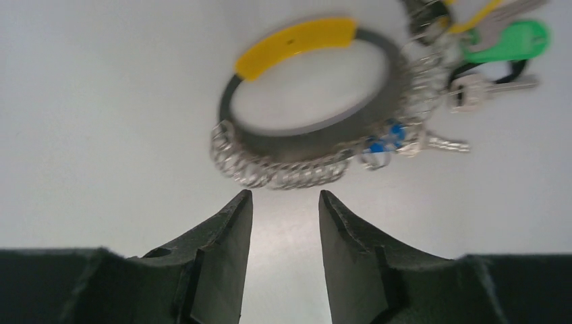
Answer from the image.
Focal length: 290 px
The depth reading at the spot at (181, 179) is 227 mm.
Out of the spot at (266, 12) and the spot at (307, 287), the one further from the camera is the spot at (307, 287).
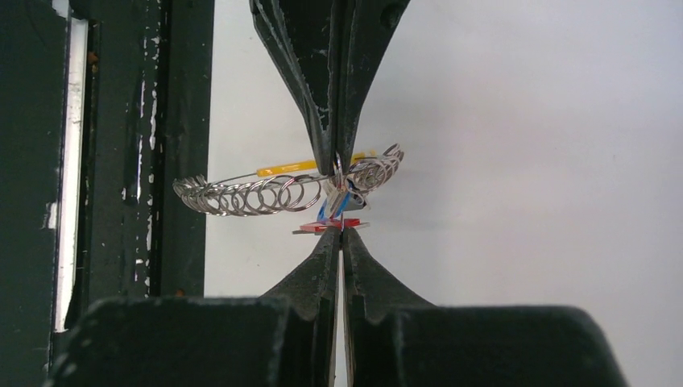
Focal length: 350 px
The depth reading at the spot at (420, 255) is 358 mm.
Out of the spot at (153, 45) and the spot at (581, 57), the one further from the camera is the spot at (581, 57).
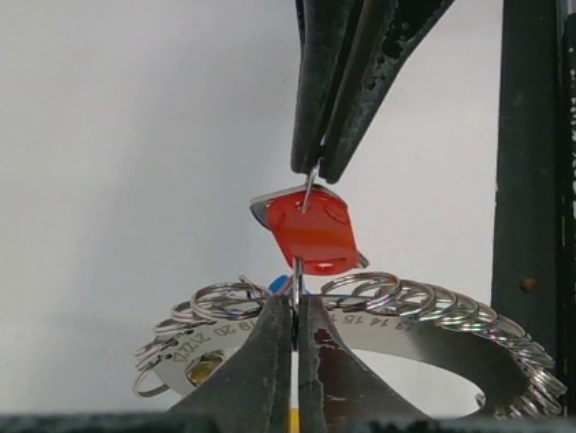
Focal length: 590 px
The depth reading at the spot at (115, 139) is 402 mm.
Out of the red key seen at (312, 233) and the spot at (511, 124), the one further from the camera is the spot at (511, 124).
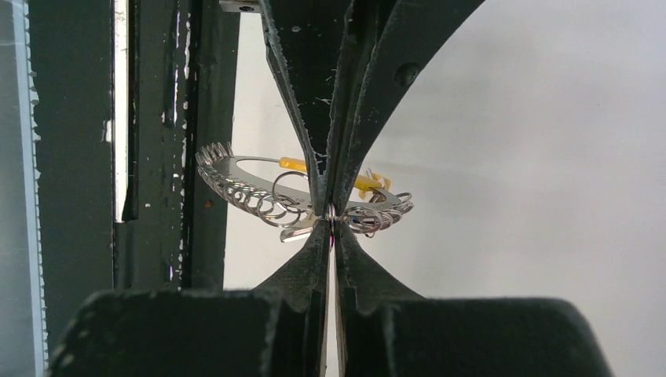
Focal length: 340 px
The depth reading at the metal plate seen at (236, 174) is 194 mm.
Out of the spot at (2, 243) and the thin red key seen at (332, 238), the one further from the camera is the spot at (2, 243).
